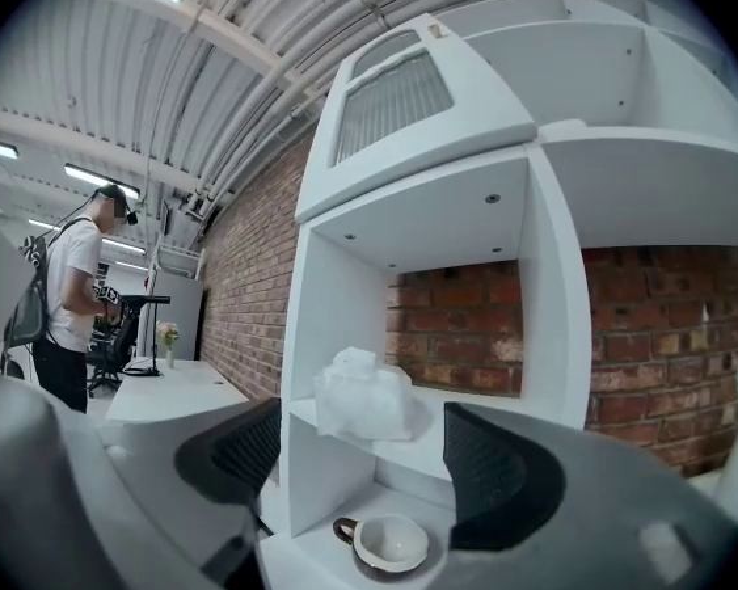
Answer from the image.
Prompt: Compute the depth of the point at (184, 324) in camera coordinates. In centimetres, please. A rough figure will do.
Response: 145

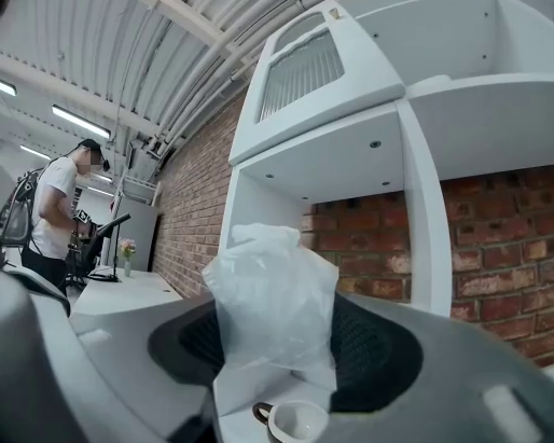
Prompt: Compute the depth of the pack at (271, 310) in camera coordinates. In centimetres, please. A rough figure will do.
Response: 7

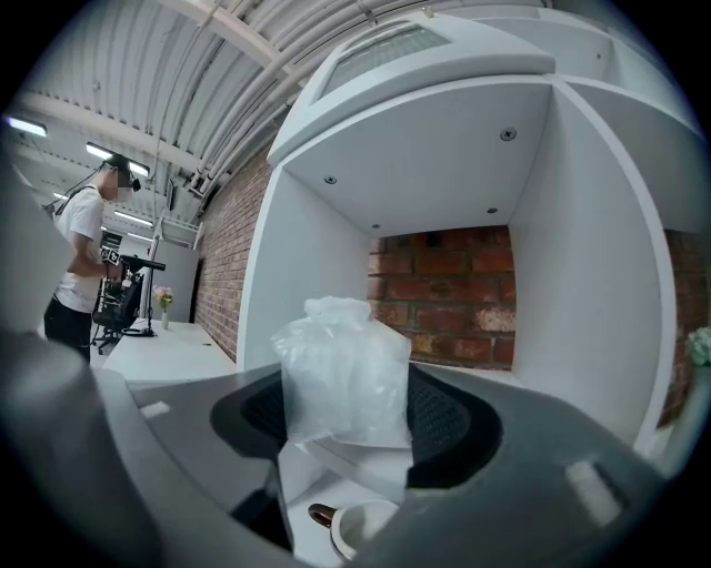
Prompt: Compute the depth of the point at (319, 213) in camera coordinates. In centimetres, please. A rough figure will do.
Response: 21

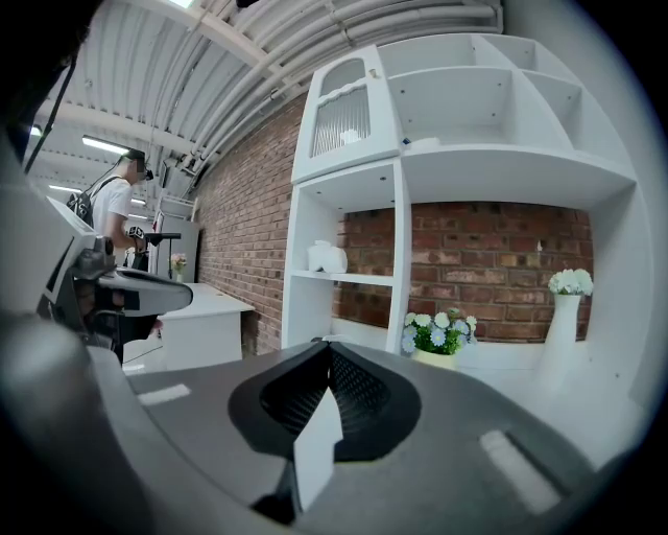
Prompt: Compute the depth of the pack at (327, 257) in camera coordinates. In centimetres, please. A rough figure will do.
Response: 33

